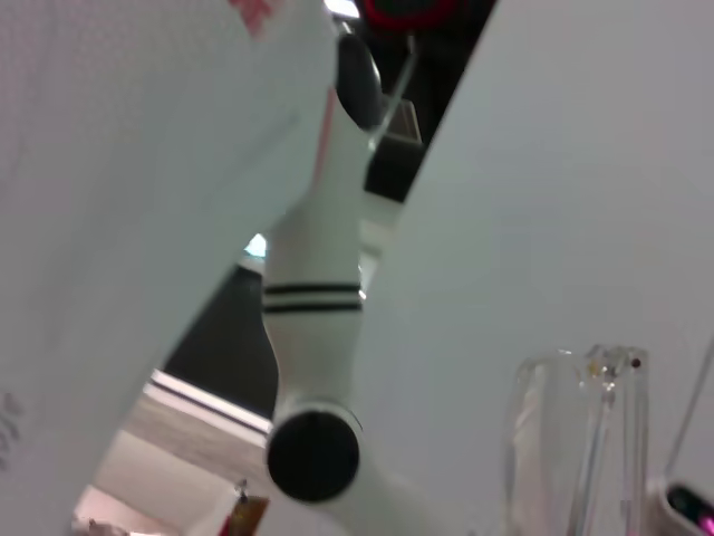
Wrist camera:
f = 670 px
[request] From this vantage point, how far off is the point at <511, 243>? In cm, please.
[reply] roughly 81.8 centimeters
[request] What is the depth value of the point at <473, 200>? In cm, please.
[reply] roughly 84.5 centimeters
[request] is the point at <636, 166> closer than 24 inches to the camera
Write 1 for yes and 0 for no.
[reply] 0
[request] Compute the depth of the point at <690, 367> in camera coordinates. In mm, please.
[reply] roughly 738 millimeters
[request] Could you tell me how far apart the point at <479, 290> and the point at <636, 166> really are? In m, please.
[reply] roughly 0.238 meters
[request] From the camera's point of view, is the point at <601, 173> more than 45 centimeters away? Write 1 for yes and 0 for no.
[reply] 1
